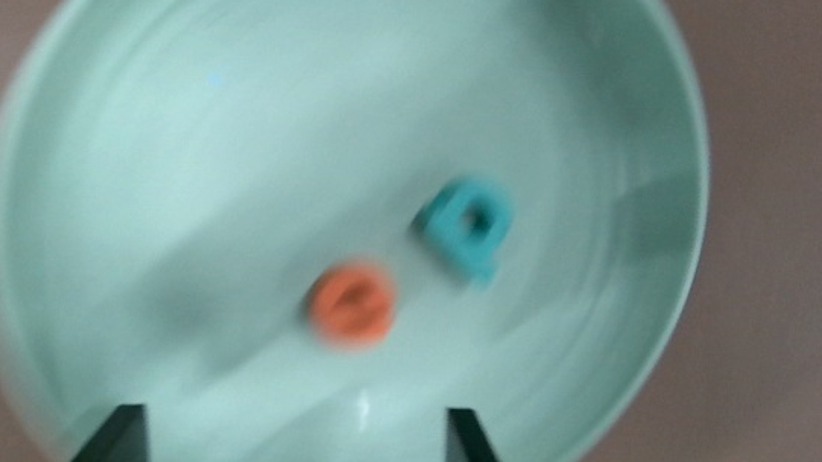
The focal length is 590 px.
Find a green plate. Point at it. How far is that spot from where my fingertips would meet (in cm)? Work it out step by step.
Where the fingertips would meet: at (300, 427), depth ≈ 16.4 cm
Green plate: at (154, 75), depth ≈ 14.9 cm
Forward = object depth - fingertip depth = 14.9 - 16.4 = -1.5 cm
Right of the fingertips ≈ -3.6 cm
Down from the fingertips ≈ -9.5 cm
Total distance = √(forward² + right² + down²) = √((-1.5)² + (-3.6)² + (-9.5)²) = 10.3 cm
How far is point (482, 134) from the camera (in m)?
0.18
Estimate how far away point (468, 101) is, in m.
0.17
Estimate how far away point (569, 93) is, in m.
0.17
